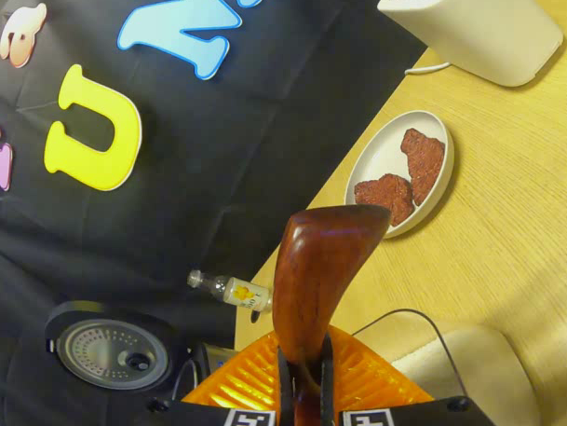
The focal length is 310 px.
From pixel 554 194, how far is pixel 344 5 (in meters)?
0.644

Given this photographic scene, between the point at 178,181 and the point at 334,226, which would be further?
the point at 178,181

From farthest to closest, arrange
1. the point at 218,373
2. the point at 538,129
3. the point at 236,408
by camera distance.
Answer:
the point at 538,129 → the point at 218,373 → the point at 236,408

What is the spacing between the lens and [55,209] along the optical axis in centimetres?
76.5

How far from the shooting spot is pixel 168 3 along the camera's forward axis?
0.520 m

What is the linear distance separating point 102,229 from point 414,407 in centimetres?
94.2

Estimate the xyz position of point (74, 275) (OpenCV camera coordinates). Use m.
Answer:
(-0.754, 0.259, 0.867)

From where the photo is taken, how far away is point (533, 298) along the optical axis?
16.7 centimetres

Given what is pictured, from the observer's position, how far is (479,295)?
8.65 inches

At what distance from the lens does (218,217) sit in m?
0.804

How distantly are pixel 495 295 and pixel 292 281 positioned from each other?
0.221 m

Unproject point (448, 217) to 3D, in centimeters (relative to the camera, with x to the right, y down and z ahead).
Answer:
(18.4, 0.7, 30.0)

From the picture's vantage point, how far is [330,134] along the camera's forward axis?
27.44 inches

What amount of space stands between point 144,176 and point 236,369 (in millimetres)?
745

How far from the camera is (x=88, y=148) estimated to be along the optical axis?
2.267 feet

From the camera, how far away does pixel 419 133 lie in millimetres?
384

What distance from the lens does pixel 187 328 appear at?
101.7 centimetres

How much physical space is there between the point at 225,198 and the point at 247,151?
6.00 inches

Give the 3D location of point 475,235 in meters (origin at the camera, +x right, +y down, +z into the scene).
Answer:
(0.189, 0.027, 0.254)

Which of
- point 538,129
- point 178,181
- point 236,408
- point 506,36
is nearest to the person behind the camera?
point 236,408

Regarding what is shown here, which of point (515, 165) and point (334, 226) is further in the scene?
point (515, 165)

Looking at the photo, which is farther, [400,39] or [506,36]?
[400,39]

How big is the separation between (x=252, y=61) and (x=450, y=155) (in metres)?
0.516
